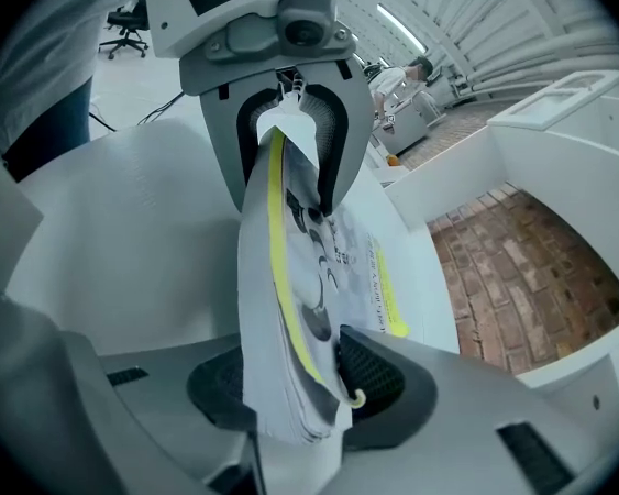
Query: The spot at (397, 128) and the spot at (233, 149): which of them is farther from the lens?
Result: Between the spot at (397, 128) and the spot at (233, 149), the object deeper in the scene is the spot at (397, 128).
Query: How far is the spot at (279, 329) located from the spot at (170, 220)? Report lengths in m.
Result: Taking depth into account, the spot at (279, 329) and the spot at (170, 220) are 0.11 m apart.
Query: Ranking the spot at (433, 286) and the spot at (279, 329) by distance from the camera, which comes out farther?
Result: Between the spot at (279, 329) and the spot at (433, 286), the one that lies farther from the camera is the spot at (433, 286).
Query: Need depth of the spot at (277, 183) from the camera. Report lengths in m.
Result: The camera is separated from the spot at (277, 183) by 0.09 m.
Query: is the spot at (442, 219) closer than 0.3 m to the camera
Result: No
